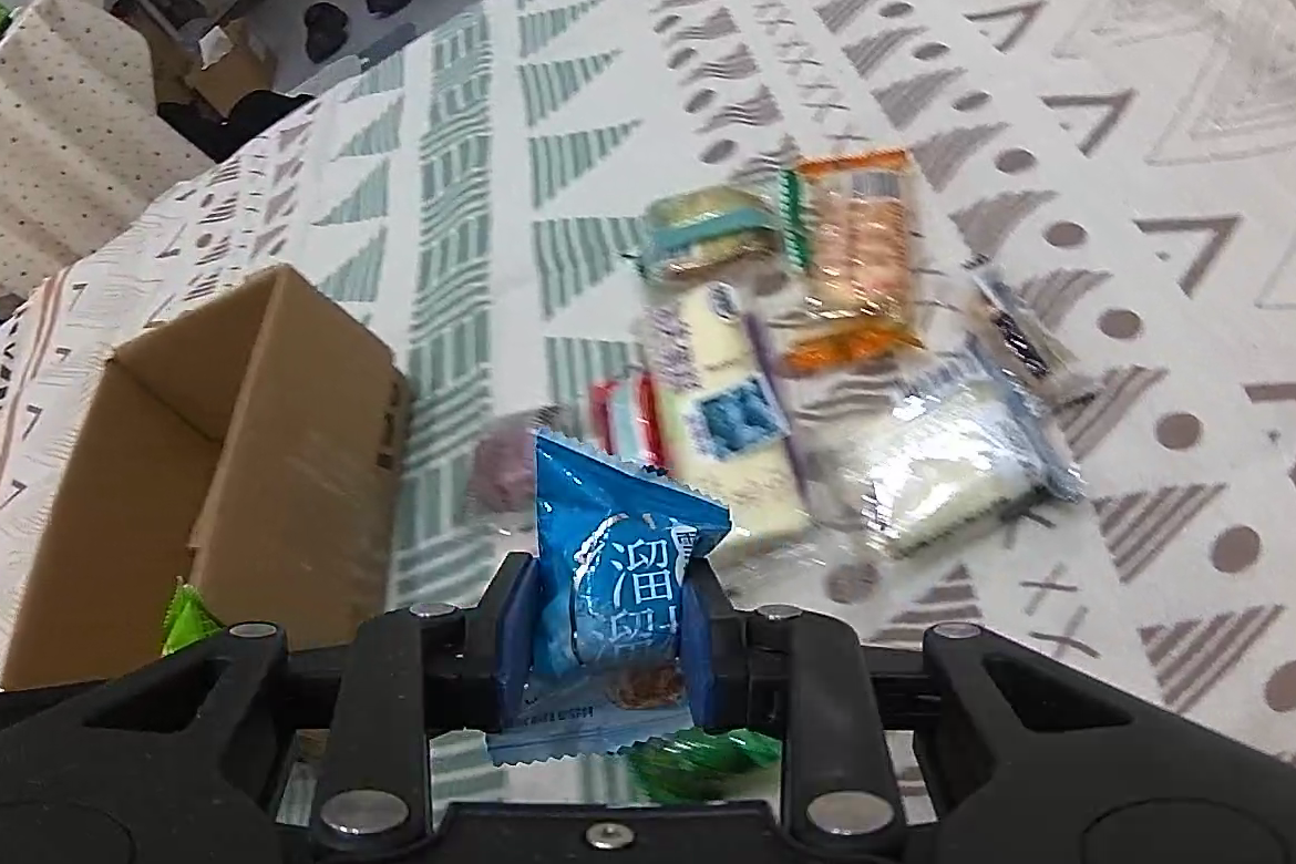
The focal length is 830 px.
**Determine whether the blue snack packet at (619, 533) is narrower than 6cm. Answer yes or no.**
yes

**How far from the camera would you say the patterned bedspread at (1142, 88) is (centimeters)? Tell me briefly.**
The distance between the lens and the patterned bedspread at (1142, 88) is 29.3cm.

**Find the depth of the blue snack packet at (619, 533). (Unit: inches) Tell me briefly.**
The blue snack packet at (619, 533) lies at roughly 5.2in from the camera.

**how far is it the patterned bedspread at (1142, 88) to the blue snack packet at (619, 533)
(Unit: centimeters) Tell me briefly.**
The distance from the patterned bedspread at (1142, 88) to the blue snack packet at (619, 533) is 32.2cm.

